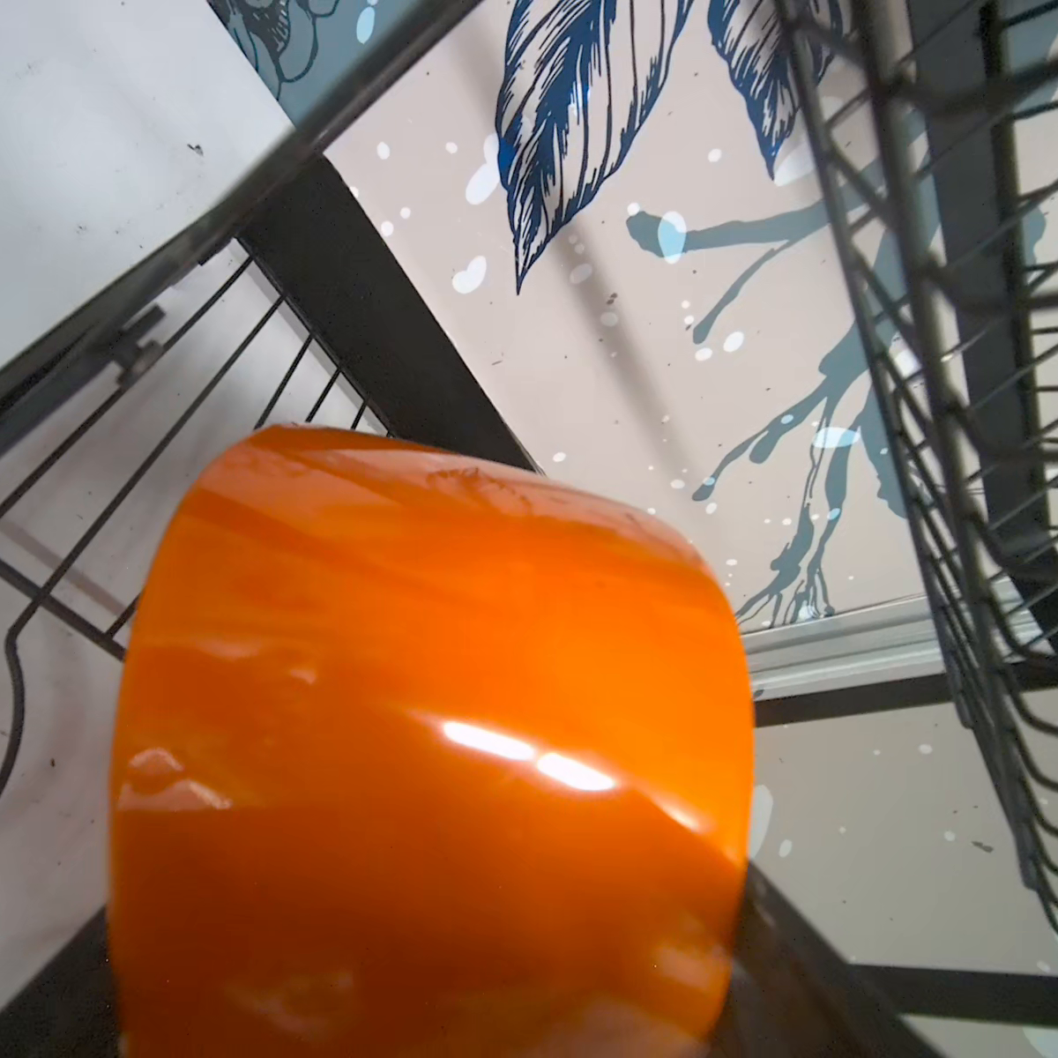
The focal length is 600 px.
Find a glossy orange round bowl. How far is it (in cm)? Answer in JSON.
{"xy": [430, 765], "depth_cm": 6.6}
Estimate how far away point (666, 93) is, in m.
0.34
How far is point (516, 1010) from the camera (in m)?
0.07
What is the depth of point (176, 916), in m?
0.06
